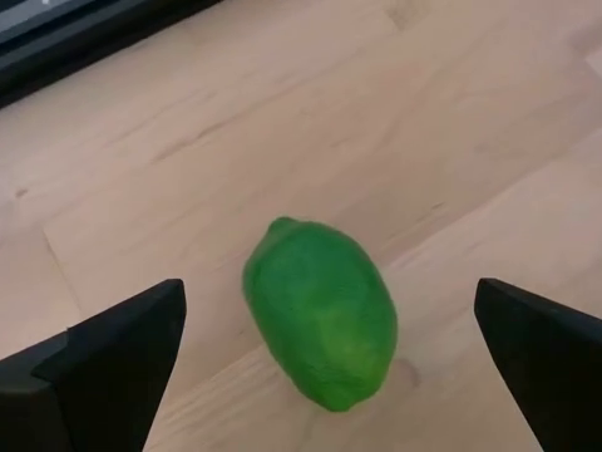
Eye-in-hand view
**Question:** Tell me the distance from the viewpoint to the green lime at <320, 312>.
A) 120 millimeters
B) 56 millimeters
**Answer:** A) 120 millimeters

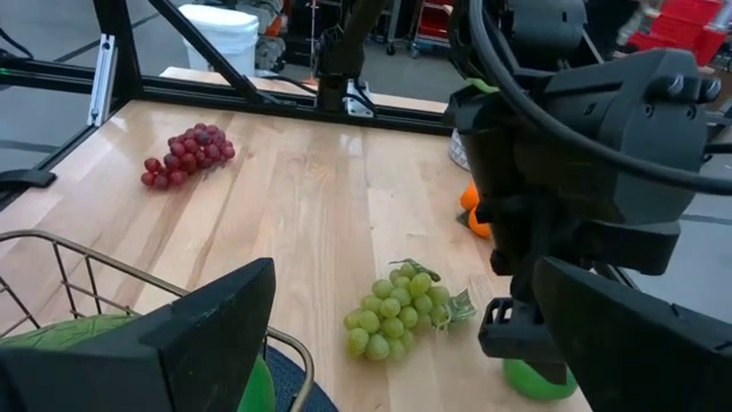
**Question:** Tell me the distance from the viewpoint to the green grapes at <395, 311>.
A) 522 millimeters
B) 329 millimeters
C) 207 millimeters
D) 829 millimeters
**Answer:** B) 329 millimeters

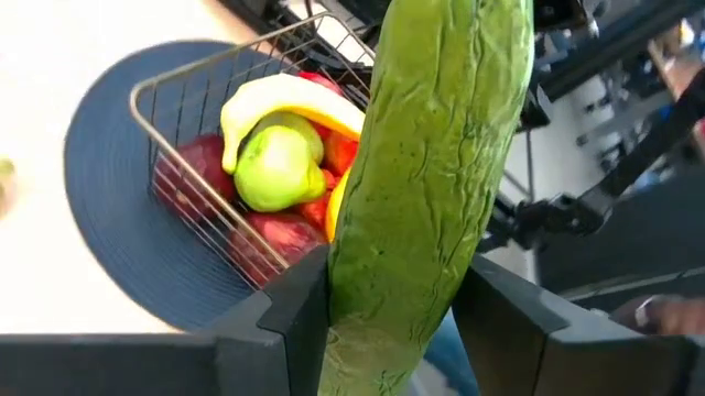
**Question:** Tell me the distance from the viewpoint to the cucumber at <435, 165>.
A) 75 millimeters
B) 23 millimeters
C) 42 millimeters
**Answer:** A) 75 millimeters

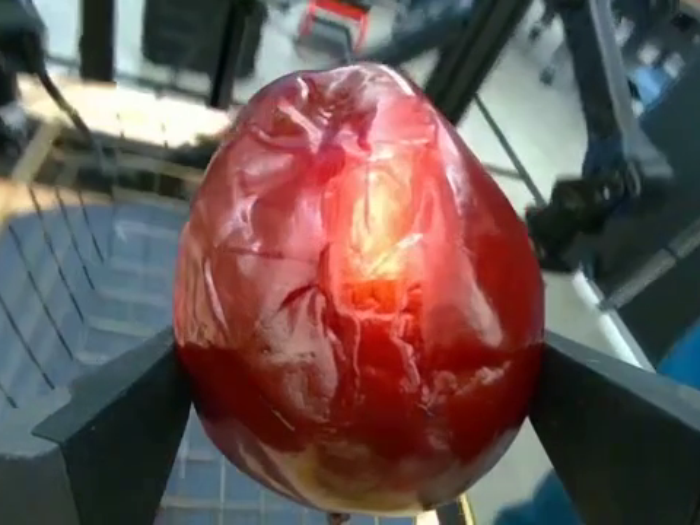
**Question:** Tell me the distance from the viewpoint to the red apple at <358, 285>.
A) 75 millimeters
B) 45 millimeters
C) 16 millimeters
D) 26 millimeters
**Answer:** A) 75 millimeters

